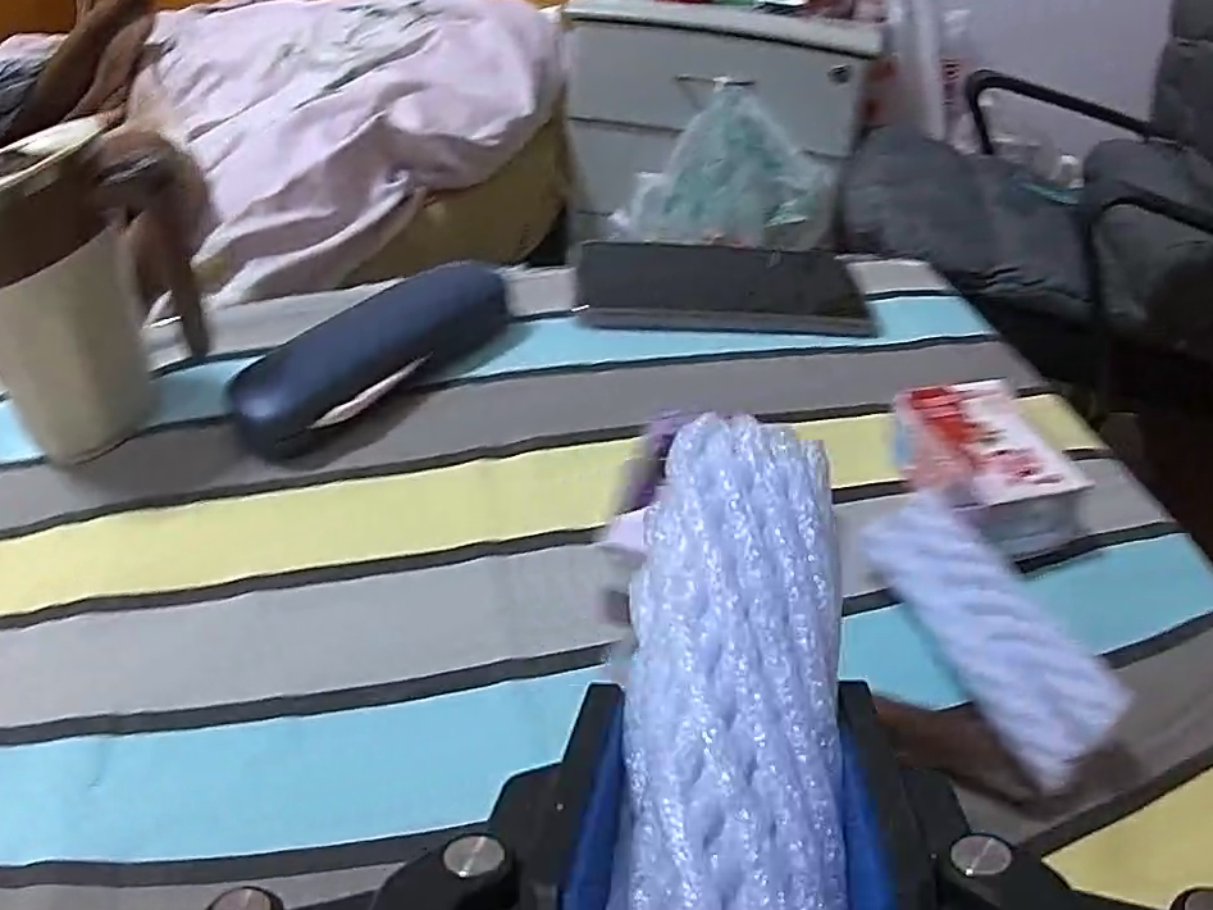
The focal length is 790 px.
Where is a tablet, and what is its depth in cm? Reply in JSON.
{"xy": [723, 287], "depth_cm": 40.4}
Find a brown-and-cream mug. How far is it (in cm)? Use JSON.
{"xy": [56, 313], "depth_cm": 22.1}
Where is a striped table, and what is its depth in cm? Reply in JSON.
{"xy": [223, 646], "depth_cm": 21.6}
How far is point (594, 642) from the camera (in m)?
0.241
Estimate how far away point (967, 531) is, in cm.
25.3
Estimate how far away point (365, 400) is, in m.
0.294
